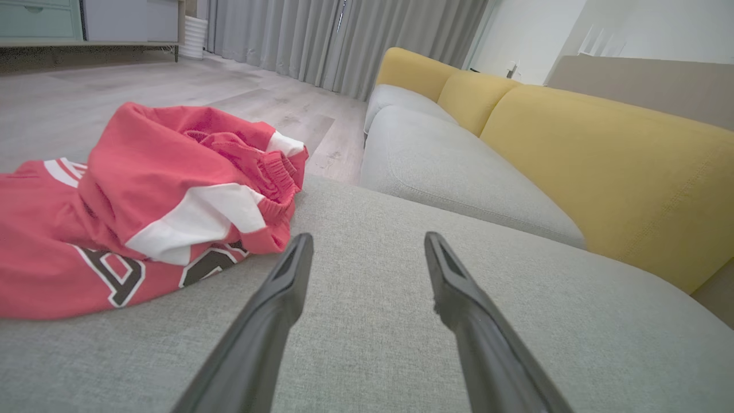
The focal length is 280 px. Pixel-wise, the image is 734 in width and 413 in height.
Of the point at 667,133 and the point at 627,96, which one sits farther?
the point at 627,96

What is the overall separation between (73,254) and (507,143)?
146.6cm

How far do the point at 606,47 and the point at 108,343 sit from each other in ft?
7.238

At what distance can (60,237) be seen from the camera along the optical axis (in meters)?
0.168

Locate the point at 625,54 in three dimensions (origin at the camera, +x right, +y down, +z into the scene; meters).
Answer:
(1.305, -0.836, 1.343)

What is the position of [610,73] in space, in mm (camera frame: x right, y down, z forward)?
(1101, -660, 1217)

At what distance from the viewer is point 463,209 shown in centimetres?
64.4

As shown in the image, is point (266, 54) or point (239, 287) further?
point (266, 54)

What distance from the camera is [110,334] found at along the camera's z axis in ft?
0.529

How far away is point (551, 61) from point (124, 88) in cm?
247.9

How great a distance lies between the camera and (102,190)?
17.3 cm

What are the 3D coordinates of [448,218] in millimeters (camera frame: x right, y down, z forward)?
(126, -1, 437)

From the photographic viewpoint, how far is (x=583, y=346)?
0.265 m

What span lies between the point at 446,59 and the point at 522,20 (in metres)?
1.204

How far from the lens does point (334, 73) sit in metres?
3.331

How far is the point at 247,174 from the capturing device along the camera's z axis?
0.256m

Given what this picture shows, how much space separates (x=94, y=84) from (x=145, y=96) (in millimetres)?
259

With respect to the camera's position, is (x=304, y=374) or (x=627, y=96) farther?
(x=627, y=96)

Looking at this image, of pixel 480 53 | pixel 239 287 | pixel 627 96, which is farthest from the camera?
pixel 480 53

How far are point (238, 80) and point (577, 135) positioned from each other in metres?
2.587

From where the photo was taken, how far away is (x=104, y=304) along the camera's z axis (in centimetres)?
16.8

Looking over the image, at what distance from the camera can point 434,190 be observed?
0.641m

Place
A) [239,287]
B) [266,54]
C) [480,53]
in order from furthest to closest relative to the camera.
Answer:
1. [266,54]
2. [480,53]
3. [239,287]
